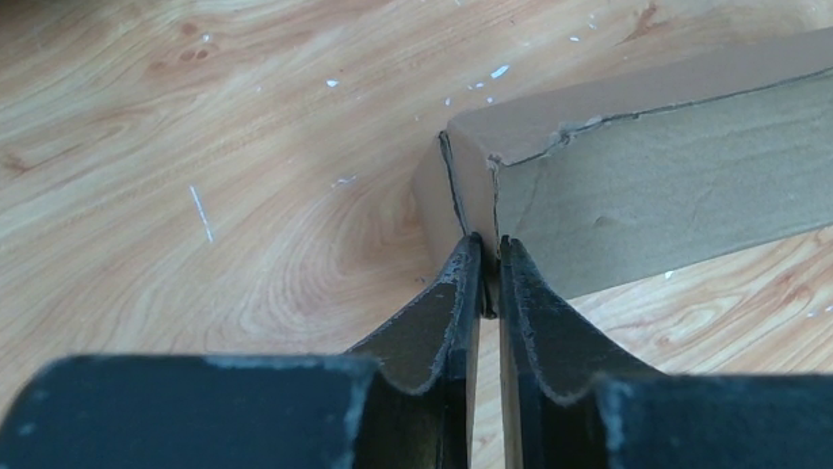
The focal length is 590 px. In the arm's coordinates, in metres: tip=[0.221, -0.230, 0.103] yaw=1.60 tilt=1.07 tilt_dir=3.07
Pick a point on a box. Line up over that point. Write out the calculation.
Box: at (648, 170)
Where the gripper would land: (449, 261)
Offset right in the picture ≈ 0.047 m
Offset up in the picture ≈ 0.024 m
Picture right, in the arm's axes = (cos(yaw), sin(yaw)) = (cos(1.60), sin(1.60)) = (-0.029, 1.000)
Picture up, in the arm's axes = (-sin(yaw), cos(yaw)) = (-1.000, -0.029)
Move = offset right × picture right + offset up × picture up = 0.047 × (-0.029, 1.000) + 0.024 × (-1.000, -0.029) = (-0.025, 0.046) m
New position = tip + move = (0.221, -0.230) + (-0.025, 0.046) = (0.196, -0.184) m
Distance to move = √((-0.025)² + 0.046²) = 0.052 m
Lined up already (within 0.02 m)? 0.052 ≥ 0.02, so no
